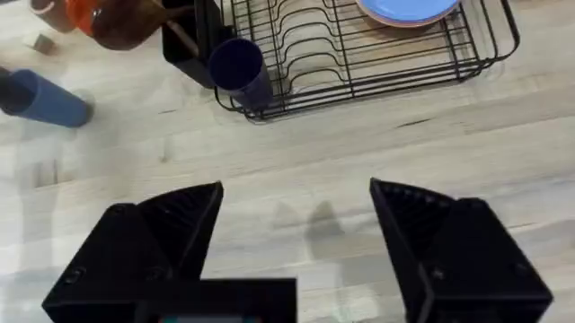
What's the straight distance from the blue cup located at column 45, row 97 over to the rack located at column 359, row 54? Roughly is fine. Approx. 0.49 m.
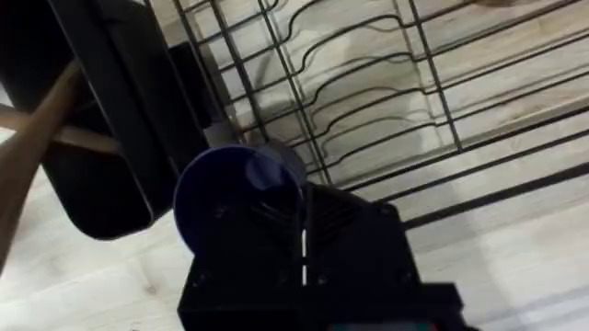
What's the straight distance from pixel column 472, row 305 over to pixel column 167, row 279? Roughly is fine. Approx. 0.30 m.
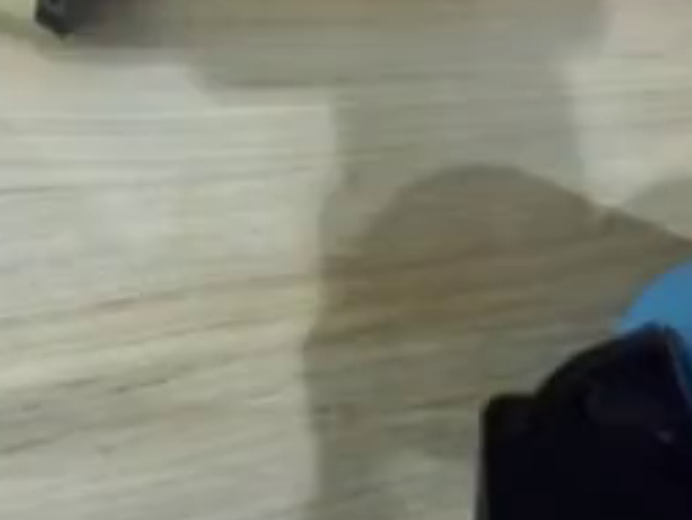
What's the straight distance from pixel column 179, row 461 over to pixel column 335, row 192? Roughly is fine. Approx. 0.08 m.
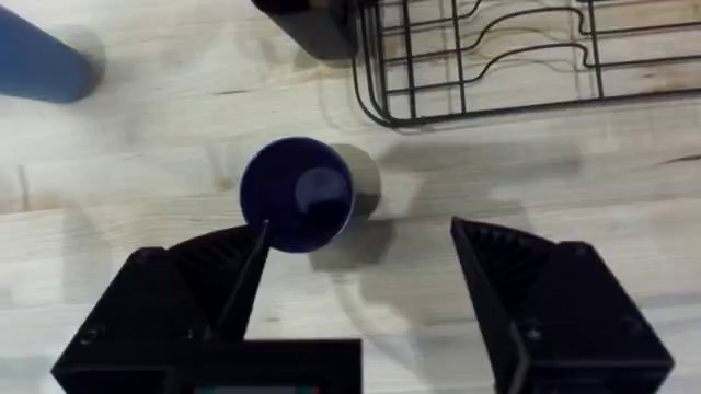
What's the straight distance from the dark navy cup located at column 296, row 194 over to pixel column 399, row 83? Roughly is fine. Approx. 0.13 m.
